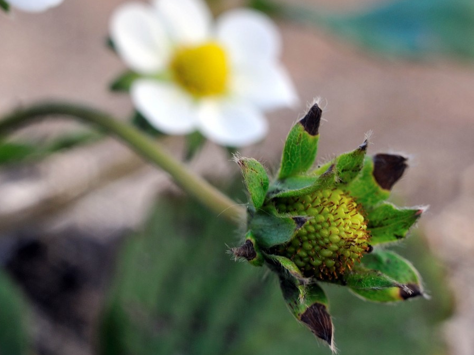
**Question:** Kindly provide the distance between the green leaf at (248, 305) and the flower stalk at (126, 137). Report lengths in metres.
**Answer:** 0.051 m

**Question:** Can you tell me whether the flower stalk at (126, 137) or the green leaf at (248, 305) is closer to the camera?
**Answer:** the flower stalk

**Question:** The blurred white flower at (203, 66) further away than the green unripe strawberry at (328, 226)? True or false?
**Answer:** true

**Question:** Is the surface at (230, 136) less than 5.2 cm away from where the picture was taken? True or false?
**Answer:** false

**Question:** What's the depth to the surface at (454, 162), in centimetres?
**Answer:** 22.4 cm

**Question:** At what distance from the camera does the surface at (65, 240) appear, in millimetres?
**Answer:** 183 mm

